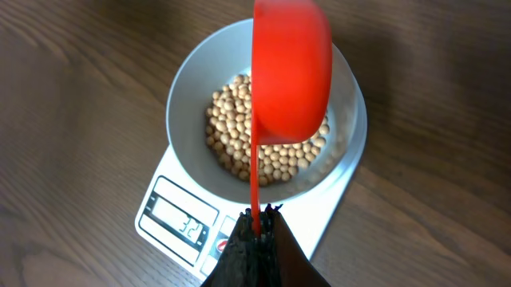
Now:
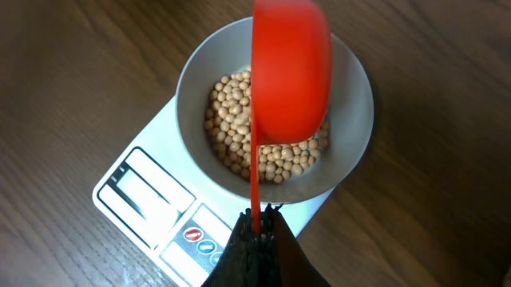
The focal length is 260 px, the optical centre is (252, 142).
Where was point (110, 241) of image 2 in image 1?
[159, 264]
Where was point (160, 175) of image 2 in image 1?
[184, 197]
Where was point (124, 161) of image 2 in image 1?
[153, 190]
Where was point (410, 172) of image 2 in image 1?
[441, 136]
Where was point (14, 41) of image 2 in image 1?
[57, 111]
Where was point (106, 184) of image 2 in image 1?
[143, 214]
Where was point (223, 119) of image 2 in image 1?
[223, 132]
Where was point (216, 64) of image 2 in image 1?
[200, 84]
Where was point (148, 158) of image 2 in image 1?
[171, 183]
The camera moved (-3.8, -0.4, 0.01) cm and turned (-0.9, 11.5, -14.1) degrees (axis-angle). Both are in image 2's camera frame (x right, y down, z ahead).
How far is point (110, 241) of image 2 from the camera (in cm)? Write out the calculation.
Same point in image 1: (159, 264)
Lens distortion: small
Without the rotation = (159, 264) rotated by (0.9, -11.5, 14.1) degrees = (65, 237)
Shift in x = 65 - 110 = -45 px
Pixels from centre = 65 - 252 = -187 px
Depth = (focal length * move right - pixels from centre * move ahead) / shift = (260 * (-3.8) - (-187) * 0.01) / (-45) = (-988 - (-1.87)) / (-45) = -986.13 / (-45) = 21.9 cm
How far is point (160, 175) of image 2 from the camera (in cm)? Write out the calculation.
Same point in image 1: (184, 197)
Lens distortion: small
Without the rotation = (184, 197) rotated by (0.9, -11.5, 14.1) degrees = (113, 171)
Shift in x = 113 - 160 = -47 px
Pixels from centre = 113 - 252 = -139 px
Depth = (focal length * move right - pixels from centre * move ahead) / shift = (260 * (-3.8) - (-139) * 0.01) / (-47) = (-988 - (-1.39)) / (-47) = -986.61 / (-47) = 21.0 cm
